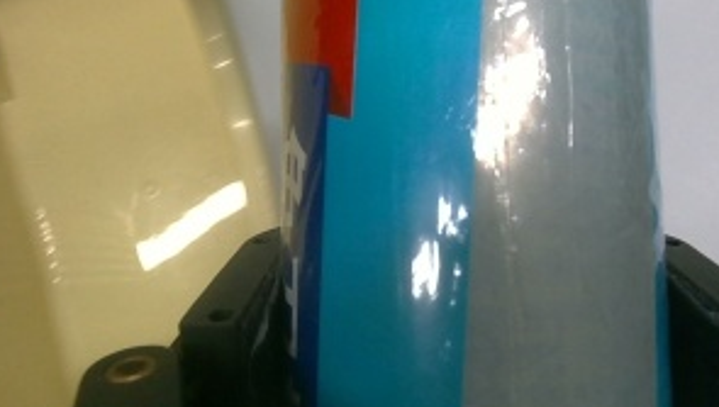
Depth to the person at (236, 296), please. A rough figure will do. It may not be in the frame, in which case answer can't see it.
can't see it
What's the range from the camera to the canister at (476, 227)? A rough figure will do. It may not be in the frame, in which case answer can't see it.
0.06 m
